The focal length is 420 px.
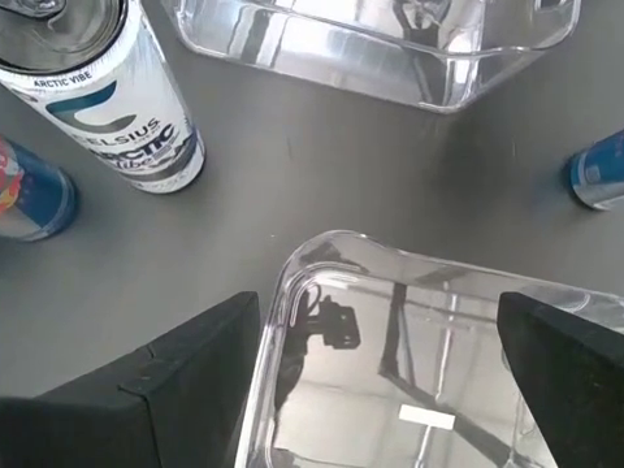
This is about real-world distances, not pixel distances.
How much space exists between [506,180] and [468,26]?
0.129 m

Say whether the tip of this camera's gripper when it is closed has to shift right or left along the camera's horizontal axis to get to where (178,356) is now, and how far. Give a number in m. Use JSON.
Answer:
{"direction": "left", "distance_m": 0.041}

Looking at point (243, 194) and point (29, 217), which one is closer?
point (29, 217)

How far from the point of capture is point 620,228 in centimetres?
31.8

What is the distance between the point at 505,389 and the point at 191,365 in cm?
29.1

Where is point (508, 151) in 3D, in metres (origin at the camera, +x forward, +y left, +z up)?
(0.320, -0.155, 0.065)

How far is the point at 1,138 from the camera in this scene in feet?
0.742

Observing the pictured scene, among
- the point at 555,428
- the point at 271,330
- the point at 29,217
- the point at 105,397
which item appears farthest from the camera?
the point at 271,330

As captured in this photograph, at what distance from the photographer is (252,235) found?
11.69 inches

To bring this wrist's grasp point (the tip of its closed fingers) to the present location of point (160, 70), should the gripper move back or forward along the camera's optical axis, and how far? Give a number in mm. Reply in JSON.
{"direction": "forward", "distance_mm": 77}

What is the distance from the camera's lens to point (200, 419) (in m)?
0.075

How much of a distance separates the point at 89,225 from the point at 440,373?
260mm

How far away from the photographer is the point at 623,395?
0.062 m

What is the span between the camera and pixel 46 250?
11.24 inches

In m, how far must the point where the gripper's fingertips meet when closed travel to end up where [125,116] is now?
0.137

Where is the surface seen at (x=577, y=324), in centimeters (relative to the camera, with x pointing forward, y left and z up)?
(8.0, -5.4, -1.8)

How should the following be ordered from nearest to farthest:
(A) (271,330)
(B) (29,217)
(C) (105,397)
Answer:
(C) (105,397) < (B) (29,217) < (A) (271,330)

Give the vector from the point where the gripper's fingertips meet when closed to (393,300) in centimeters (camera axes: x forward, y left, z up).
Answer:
(19.0, -3.9, -2.8)

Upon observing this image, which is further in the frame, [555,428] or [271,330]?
[271,330]

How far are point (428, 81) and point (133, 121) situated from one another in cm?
22.6

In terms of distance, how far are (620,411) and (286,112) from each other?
0.282 meters

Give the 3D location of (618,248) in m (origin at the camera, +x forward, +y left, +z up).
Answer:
(0.316, -0.246, -0.012)

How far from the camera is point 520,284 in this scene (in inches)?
12.06

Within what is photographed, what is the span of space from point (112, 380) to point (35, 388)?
0.264m

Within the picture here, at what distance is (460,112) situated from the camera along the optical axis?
0.321 meters

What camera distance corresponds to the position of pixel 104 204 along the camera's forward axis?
29.2 centimetres

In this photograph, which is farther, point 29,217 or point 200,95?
point 200,95
